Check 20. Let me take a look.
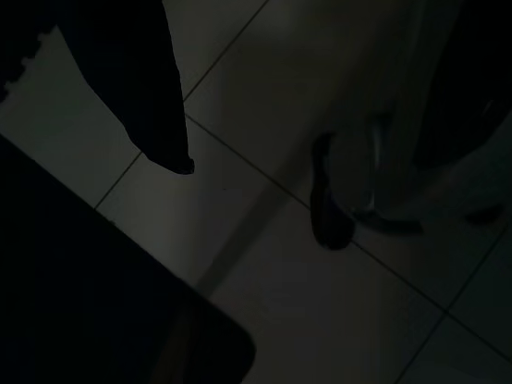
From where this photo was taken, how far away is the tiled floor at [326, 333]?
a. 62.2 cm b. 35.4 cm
a.
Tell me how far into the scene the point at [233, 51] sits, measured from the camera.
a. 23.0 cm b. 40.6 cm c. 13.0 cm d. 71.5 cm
d.
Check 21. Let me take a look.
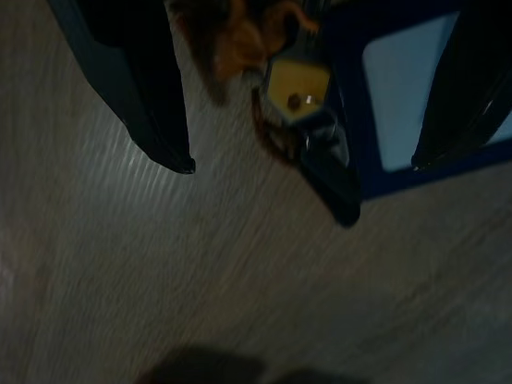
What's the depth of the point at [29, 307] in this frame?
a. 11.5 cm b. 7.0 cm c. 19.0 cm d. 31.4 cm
c.
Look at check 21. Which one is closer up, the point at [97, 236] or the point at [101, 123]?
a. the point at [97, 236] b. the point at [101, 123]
b.
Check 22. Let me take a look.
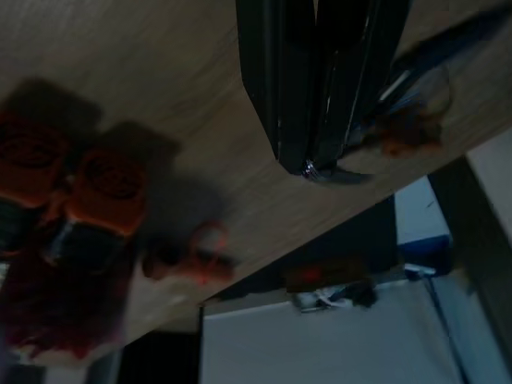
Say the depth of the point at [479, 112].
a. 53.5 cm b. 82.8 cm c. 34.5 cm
c.
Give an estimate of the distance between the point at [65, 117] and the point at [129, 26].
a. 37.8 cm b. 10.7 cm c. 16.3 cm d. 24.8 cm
b.
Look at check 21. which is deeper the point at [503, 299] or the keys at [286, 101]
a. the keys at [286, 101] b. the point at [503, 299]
b.
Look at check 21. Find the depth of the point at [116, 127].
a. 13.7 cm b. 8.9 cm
a.
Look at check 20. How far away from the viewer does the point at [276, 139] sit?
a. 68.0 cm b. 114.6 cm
a.
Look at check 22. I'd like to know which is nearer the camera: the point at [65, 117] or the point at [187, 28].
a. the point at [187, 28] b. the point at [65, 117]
a.
